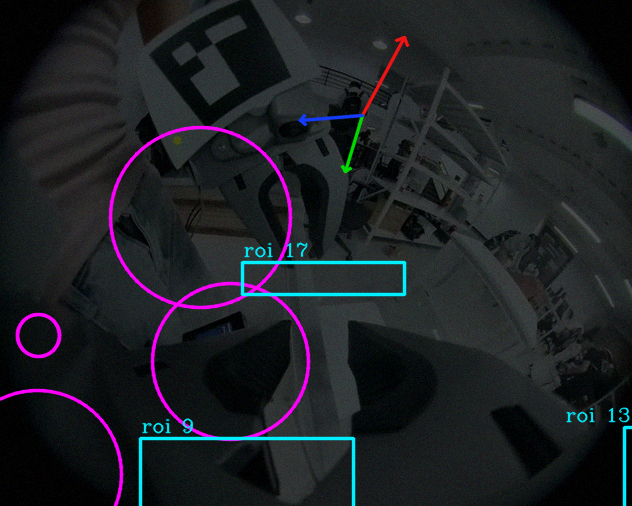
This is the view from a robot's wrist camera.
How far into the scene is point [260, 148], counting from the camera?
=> About 3.4 inches from the camera.
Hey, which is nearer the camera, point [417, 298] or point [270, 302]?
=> The closer one is point [270, 302].
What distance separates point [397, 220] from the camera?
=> Somewhere near 66.2 inches.
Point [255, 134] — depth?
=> About 3.2 inches from the camera.
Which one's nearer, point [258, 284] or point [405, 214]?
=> Point [258, 284] is closest.
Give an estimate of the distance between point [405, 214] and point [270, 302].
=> Around 67.3 inches, point to point.
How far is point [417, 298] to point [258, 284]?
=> Around 60.8 inches.
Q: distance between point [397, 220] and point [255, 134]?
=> Roughly 75.3 inches in a straight line.
